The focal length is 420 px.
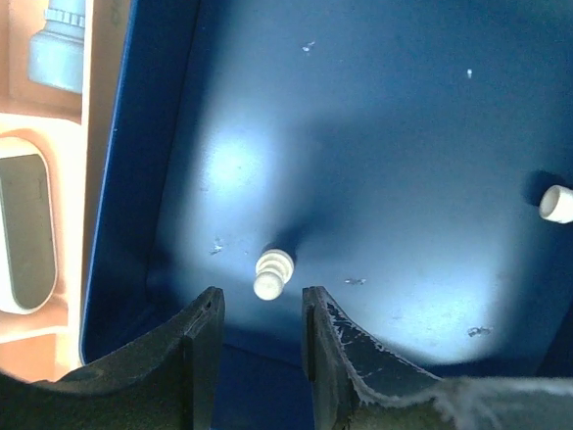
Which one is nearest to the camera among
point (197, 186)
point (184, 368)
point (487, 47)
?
point (184, 368)

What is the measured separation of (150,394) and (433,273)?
0.145m

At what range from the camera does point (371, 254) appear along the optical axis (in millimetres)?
183

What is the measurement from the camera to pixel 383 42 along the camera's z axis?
16.4 cm

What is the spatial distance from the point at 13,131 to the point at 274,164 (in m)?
0.101

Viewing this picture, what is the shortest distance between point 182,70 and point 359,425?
153mm

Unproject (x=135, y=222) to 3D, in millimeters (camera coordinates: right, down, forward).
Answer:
(-59, 3, 165)

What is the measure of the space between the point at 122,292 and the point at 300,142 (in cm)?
9.5

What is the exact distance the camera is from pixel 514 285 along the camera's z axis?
17.8 centimetres

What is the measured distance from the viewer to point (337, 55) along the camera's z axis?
168 mm

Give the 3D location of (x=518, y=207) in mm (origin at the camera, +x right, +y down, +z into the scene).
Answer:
(95, -3, 171)

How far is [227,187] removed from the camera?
0.185 meters

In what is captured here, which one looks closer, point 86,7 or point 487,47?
point 86,7

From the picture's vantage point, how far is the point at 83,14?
148 mm

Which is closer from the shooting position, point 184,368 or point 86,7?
point 184,368

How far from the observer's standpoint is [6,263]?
14.9 cm

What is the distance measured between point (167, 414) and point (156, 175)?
0.115 meters

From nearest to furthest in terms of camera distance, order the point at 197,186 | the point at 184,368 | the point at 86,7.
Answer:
the point at 184,368 → the point at 86,7 → the point at 197,186

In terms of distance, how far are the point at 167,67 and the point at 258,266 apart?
0.088 metres

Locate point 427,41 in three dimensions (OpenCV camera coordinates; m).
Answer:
(0.054, -0.067, 0.162)

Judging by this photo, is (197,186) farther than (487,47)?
Yes

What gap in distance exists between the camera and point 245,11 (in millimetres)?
168

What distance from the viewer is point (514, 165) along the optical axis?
6.60 inches
